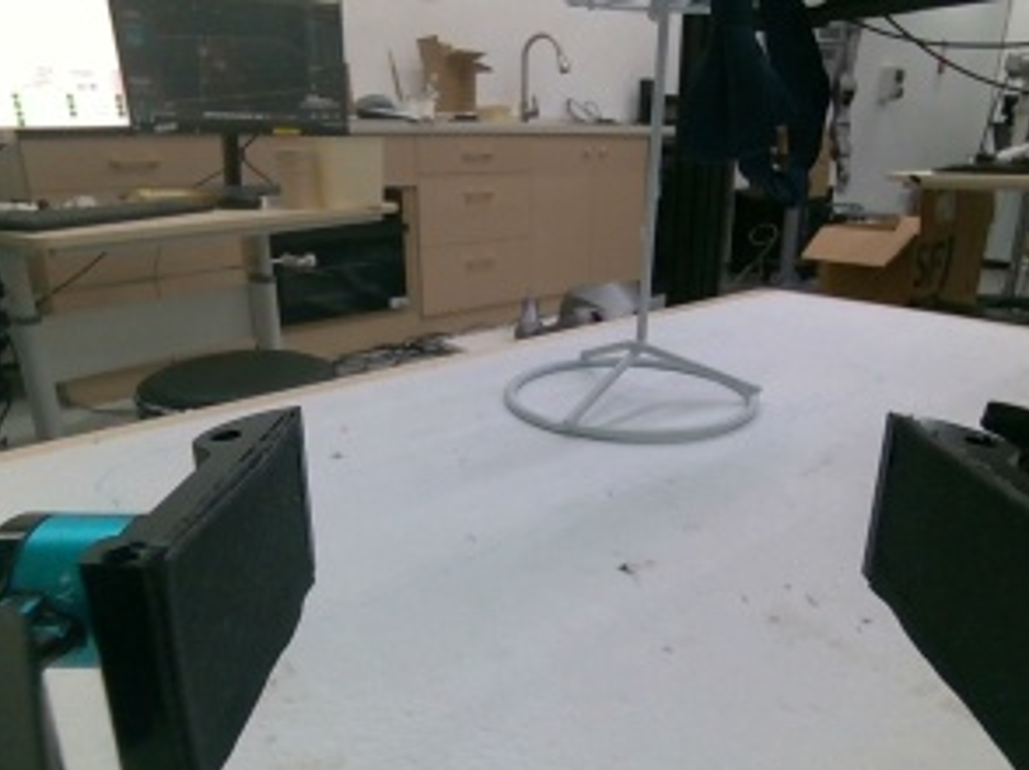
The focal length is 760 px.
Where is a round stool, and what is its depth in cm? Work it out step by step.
Position in the image: (239, 376)
Opposite edges: (133, 396), (318, 357)
Size in pixels = sqrt((318 - 133)^2 + (396 - 357)^2) = 189 px
Actual size ≈ 30.2 cm
Distance from the camera = focal length * actual size / size in pixels = 760 * 30.2 / 189 = 121.4 cm
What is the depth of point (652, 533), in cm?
27.7
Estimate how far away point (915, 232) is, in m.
2.178
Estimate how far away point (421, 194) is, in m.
2.934
